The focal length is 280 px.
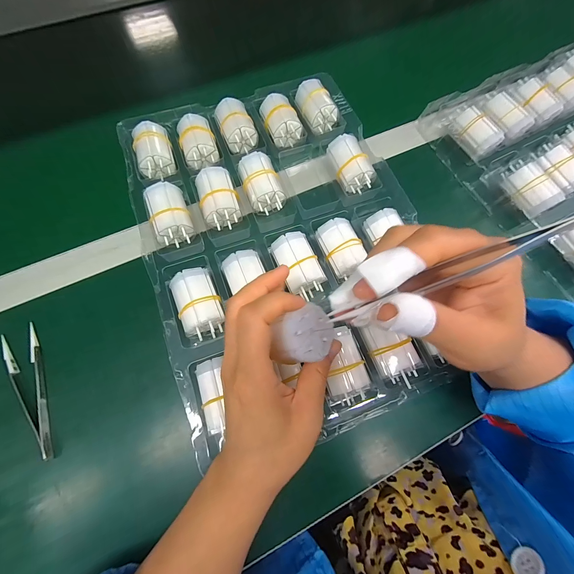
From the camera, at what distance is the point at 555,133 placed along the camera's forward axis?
1.201 feet

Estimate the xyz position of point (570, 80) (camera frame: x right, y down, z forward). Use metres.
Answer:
(0.375, -0.273, 0.371)

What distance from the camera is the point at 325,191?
0.343 metres

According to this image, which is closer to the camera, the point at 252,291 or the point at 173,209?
the point at 252,291

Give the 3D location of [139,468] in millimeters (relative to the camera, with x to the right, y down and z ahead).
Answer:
(-242, 299, 460)

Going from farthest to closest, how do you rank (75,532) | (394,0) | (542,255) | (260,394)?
(394,0) → (75,532) → (542,255) → (260,394)

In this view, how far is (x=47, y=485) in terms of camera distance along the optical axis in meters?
0.326

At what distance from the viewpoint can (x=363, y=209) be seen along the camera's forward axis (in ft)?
1.066

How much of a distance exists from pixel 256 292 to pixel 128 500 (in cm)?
45.2

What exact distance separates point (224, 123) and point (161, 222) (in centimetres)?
15.2

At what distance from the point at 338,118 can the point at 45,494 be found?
0.570 meters

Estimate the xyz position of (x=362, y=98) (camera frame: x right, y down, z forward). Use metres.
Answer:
(0.306, -0.760, 1.131)

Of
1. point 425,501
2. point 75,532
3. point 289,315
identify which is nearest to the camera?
point 289,315

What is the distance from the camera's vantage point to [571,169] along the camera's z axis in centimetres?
32.3

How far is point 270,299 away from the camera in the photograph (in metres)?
0.164

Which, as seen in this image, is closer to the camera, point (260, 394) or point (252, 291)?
point (260, 394)

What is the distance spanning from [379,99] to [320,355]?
122.2 centimetres

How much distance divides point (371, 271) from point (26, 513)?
1.410 ft

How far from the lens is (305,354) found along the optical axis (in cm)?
17.8

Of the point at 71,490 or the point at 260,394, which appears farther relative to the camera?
the point at 71,490

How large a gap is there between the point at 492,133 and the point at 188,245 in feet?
1.258

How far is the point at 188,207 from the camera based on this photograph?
1.029 ft

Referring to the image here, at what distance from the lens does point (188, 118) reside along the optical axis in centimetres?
32.9
